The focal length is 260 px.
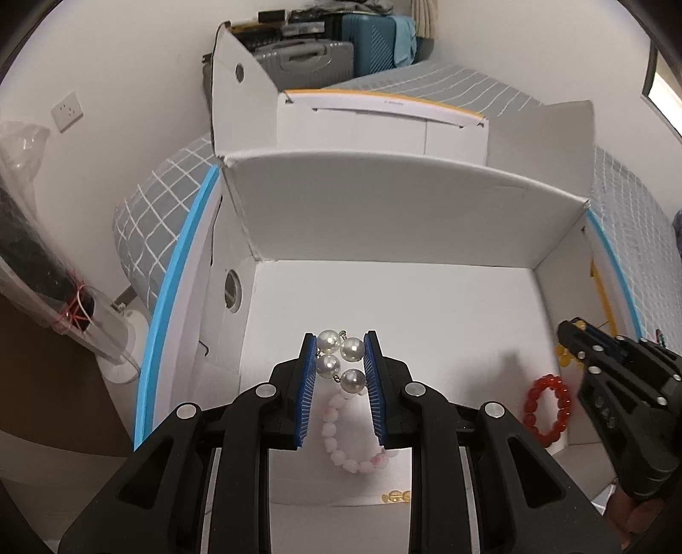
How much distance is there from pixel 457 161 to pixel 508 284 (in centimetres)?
16.5

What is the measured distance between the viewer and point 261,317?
222 millimetres

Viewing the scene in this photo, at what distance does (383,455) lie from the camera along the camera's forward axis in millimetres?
165

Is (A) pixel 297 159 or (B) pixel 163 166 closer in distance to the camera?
(A) pixel 297 159

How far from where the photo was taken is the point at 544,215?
0.185m

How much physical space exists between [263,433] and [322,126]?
15.13 inches

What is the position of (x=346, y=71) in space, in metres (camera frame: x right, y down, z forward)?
(0.025, -0.696, 0.670)

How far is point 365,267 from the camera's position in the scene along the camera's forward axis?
9.91 inches

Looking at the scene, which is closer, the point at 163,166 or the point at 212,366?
the point at 212,366

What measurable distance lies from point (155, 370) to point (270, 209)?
0.144 m

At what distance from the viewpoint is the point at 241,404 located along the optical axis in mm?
65

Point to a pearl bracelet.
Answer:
[341,356]

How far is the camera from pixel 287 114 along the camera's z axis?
0.328 metres

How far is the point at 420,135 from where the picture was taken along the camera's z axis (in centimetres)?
34.6

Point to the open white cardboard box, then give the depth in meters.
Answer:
(384,205), 0.192 meters

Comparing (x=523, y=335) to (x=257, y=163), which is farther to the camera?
(x=523, y=335)

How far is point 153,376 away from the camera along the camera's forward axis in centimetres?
8.5

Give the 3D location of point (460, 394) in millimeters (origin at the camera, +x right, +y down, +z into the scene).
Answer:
(102, 98, 189)

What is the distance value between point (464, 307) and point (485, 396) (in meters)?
0.088
